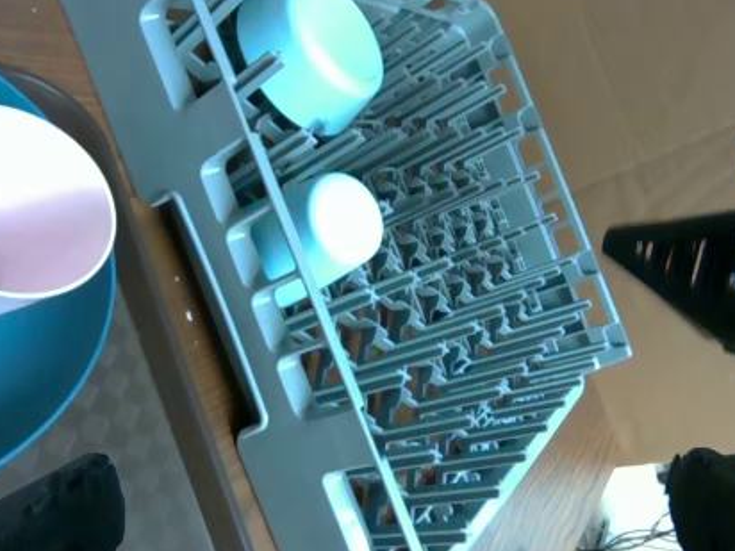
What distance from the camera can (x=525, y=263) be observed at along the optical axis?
72.9 centimetres

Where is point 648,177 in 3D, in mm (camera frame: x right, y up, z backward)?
(364, 127, -732)

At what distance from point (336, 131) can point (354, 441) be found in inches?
9.58

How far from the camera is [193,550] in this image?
1.041 feet

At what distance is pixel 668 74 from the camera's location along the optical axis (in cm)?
68.8

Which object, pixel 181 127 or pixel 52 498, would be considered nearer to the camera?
pixel 52 498

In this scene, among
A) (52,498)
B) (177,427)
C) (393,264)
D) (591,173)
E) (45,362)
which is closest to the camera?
(52,498)

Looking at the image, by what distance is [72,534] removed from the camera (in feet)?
0.273

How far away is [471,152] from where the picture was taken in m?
0.691

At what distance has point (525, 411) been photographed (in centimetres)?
56.7

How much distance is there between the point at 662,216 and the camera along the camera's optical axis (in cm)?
73.7

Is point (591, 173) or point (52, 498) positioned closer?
point (52, 498)

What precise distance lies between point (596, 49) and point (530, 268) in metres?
0.291

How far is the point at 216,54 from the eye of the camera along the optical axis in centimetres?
30.9

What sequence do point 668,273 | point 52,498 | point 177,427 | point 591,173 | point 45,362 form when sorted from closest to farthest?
point 52,498, point 45,362, point 668,273, point 177,427, point 591,173

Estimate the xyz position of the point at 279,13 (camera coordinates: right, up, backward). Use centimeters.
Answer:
(-5.8, 17.5, -38.8)

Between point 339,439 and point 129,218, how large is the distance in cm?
17.7

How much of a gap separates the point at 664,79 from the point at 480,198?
27.4 cm

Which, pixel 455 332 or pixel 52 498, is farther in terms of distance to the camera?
pixel 455 332

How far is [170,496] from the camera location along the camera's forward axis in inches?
12.48

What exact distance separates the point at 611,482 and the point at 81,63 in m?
0.790

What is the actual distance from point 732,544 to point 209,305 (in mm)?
315

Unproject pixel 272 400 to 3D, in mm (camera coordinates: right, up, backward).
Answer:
(-55, -72, -337)
